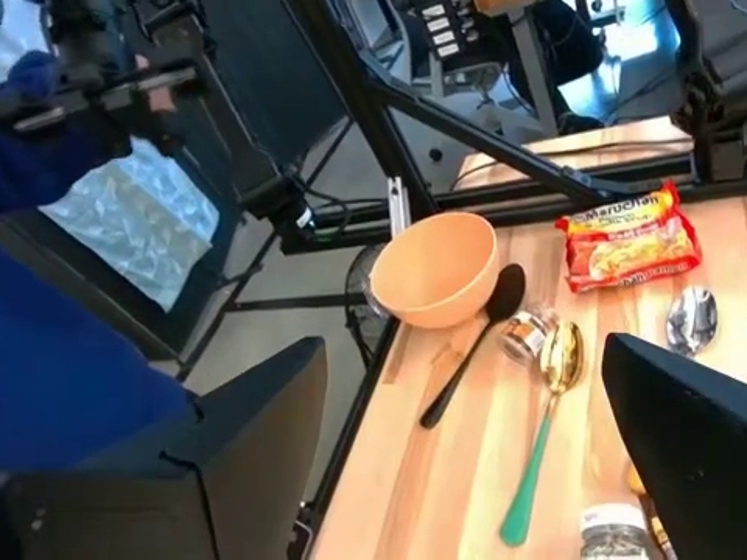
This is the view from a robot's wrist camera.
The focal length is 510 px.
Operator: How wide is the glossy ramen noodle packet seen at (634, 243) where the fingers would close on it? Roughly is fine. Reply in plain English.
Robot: Edge to edge, the glossy ramen noodle packet seen at (634, 243) spans 12 centimetres.
